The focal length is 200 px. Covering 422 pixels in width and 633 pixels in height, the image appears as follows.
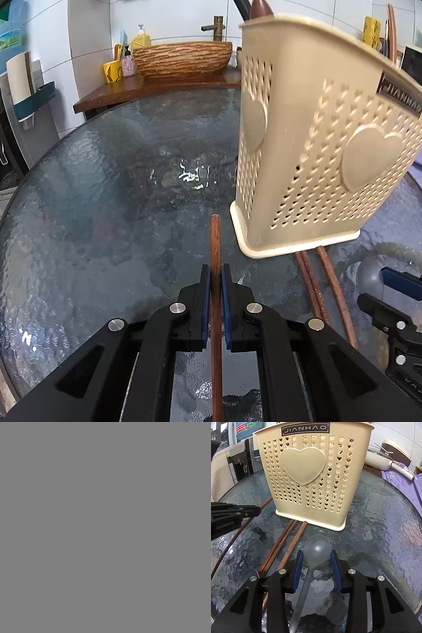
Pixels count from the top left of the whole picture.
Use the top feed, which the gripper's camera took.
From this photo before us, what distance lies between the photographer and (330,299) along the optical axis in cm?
12.8

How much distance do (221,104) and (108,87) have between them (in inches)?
22.56

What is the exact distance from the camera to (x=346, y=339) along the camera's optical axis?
0.103 metres

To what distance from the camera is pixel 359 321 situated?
0.111 metres

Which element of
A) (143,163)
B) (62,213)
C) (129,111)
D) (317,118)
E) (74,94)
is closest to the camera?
(317,118)

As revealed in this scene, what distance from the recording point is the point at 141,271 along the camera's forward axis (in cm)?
14.7

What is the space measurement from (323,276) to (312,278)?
14mm

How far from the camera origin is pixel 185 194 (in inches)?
8.04

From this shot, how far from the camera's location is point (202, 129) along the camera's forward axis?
1.006 feet

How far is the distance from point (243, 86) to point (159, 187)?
14.1cm

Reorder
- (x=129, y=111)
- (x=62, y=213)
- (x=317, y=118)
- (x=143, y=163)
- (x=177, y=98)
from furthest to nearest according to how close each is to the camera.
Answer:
(x=177, y=98) > (x=129, y=111) > (x=143, y=163) > (x=62, y=213) > (x=317, y=118)

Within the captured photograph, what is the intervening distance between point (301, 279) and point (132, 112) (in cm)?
43.6

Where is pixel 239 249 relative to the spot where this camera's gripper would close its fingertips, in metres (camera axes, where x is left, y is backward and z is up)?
(-0.020, -0.033, 0.008)

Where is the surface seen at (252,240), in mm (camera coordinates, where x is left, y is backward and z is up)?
(-31, -144, -22)

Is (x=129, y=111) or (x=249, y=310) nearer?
(x=249, y=310)

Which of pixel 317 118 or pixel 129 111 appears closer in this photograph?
pixel 317 118

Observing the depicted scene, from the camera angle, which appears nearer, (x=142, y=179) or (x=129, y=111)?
(x=142, y=179)

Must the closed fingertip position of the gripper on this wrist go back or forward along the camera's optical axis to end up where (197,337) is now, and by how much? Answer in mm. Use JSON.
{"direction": "back", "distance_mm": 65}

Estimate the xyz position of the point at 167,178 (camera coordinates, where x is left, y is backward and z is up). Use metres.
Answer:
(0.050, -0.221, 0.037)

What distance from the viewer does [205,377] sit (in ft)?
0.313

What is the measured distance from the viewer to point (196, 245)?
6.46 inches

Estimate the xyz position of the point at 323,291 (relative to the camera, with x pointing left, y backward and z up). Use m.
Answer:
(-0.092, -0.133, -0.065)

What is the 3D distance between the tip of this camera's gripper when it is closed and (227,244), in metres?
0.039

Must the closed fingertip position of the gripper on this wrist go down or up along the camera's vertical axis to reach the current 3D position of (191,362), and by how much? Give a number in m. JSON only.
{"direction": "down", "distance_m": 0.060}

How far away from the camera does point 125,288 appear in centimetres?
13.6

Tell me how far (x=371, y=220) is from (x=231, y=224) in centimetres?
17.6

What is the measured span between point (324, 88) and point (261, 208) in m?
0.076
